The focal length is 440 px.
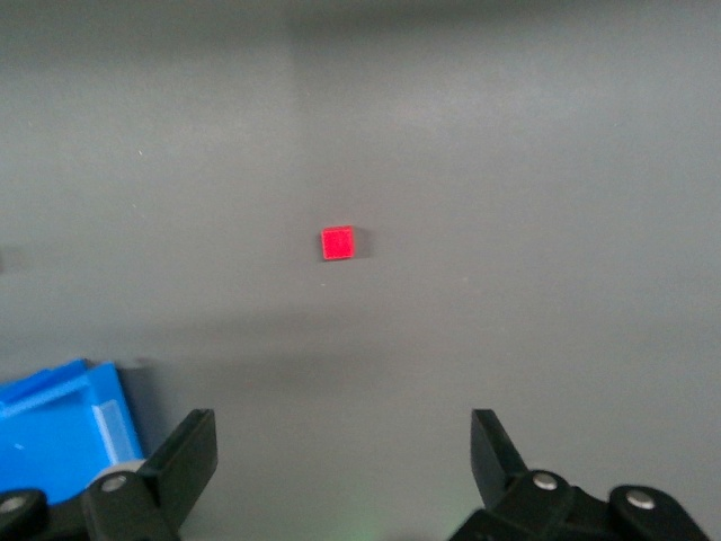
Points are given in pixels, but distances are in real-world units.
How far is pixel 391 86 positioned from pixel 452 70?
7.5cm

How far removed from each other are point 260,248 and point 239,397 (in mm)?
220

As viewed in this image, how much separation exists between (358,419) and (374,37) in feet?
1.654

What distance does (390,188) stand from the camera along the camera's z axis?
1.838 feet

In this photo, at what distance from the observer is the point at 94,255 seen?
59.3cm

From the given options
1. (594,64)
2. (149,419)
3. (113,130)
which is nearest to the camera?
(594,64)

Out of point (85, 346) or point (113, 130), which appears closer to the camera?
point (113, 130)

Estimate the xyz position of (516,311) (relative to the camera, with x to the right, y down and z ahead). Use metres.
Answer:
(0.204, 0.053, 0.581)

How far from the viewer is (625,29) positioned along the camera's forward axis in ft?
1.653

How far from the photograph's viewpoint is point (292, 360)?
0.611 m

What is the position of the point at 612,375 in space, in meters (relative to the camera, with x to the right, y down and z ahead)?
(0.341, 0.142, 0.592)

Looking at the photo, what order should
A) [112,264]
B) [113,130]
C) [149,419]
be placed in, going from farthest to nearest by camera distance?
[149,419] > [112,264] > [113,130]

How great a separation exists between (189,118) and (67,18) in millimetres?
186

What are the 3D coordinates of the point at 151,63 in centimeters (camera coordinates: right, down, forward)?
(-26.4, -26.0, 53.8)

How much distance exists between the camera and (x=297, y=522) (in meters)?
0.664

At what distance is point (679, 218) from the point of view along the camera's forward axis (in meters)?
0.544

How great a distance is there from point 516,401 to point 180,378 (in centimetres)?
47.8

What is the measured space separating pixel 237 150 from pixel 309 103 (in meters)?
0.110

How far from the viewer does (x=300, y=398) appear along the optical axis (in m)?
0.622

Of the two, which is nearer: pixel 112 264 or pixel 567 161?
pixel 567 161

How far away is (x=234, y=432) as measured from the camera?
2.091 ft

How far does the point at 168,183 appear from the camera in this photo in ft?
1.862

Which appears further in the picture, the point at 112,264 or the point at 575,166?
the point at 112,264
